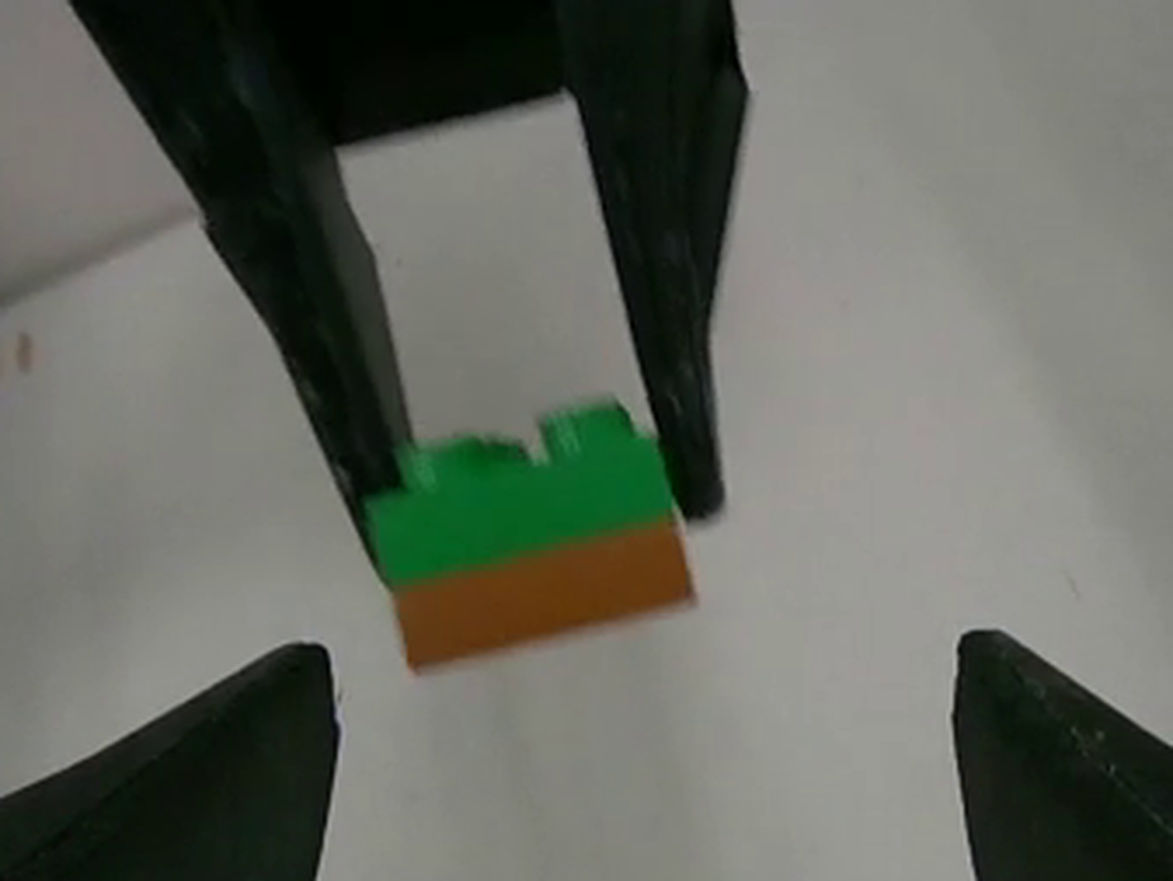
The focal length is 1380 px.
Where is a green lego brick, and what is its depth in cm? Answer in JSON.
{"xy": [482, 499], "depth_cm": 14.7}
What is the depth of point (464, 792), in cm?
45.4
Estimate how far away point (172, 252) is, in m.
0.70
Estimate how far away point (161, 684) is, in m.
0.53
